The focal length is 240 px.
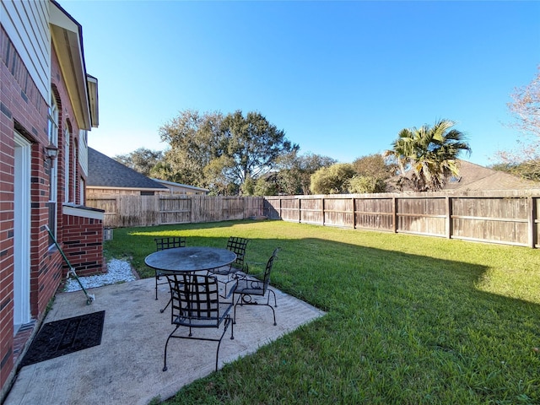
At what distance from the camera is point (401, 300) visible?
3615 mm

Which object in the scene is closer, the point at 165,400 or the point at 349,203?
the point at 165,400

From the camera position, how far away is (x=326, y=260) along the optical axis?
19.9 feet

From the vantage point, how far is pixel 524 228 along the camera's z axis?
7.06m

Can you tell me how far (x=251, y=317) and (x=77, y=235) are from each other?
12.8 feet

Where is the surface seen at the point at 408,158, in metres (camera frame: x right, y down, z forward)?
(6.41, -2.05, 11.20)

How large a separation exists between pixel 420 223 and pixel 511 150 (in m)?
3.64

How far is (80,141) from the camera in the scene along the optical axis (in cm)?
820

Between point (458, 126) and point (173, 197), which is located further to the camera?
point (173, 197)

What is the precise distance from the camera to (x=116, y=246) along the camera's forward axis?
25.3ft

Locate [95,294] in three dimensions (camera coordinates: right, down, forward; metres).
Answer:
(-2.78, 1.47, 3.87)

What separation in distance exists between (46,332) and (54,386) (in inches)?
45.5

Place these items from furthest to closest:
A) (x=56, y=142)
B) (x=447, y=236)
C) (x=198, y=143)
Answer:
(x=198, y=143), (x=447, y=236), (x=56, y=142)

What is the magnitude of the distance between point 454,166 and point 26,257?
12.7 meters

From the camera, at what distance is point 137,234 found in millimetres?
10305

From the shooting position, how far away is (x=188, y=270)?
2793 mm

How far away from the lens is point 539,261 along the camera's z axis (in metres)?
5.61

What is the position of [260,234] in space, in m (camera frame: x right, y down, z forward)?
(-0.43, 1.41, 10.77)

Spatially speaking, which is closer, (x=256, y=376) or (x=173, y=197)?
(x=256, y=376)

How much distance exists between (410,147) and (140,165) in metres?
38.2

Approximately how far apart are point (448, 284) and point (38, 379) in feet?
18.4

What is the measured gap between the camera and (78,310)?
3.36 metres

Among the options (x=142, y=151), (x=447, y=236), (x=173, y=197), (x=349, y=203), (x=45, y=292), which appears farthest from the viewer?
(x=142, y=151)
